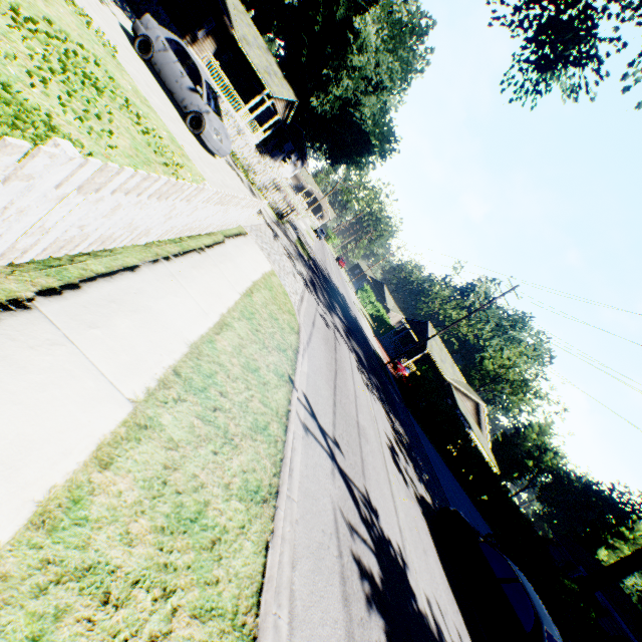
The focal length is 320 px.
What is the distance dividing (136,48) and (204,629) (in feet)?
52.7

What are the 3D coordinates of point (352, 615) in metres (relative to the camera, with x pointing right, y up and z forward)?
(0.39, -3.64, 3.97)

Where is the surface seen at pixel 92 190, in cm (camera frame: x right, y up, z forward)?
(-166, 95, 233)

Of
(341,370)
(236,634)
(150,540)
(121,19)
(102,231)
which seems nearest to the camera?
(150,540)

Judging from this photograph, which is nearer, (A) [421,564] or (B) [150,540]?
(B) [150,540]

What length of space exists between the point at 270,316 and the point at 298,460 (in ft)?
11.4

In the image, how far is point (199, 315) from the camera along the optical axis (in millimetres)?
4629

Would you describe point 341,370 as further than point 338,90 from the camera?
No

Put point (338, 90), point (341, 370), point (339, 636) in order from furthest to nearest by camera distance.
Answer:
point (338, 90), point (341, 370), point (339, 636)

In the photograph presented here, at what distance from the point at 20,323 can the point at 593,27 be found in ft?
58.3

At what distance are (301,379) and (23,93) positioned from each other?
626 cm

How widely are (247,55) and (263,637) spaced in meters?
33.7

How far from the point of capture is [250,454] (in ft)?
12.5

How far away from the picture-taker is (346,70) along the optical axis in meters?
29.5

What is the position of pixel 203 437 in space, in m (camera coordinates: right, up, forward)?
(-1.20, -1.19, 3.28)

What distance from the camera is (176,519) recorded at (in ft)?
8.23

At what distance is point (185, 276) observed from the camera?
4.93 m

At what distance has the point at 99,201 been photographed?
8.37ft

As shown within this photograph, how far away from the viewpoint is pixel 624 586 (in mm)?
53656

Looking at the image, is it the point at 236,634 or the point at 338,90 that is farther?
the point at 338,90

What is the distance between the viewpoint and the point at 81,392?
2428mm

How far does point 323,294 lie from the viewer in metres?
19.0

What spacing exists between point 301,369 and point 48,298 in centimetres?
549
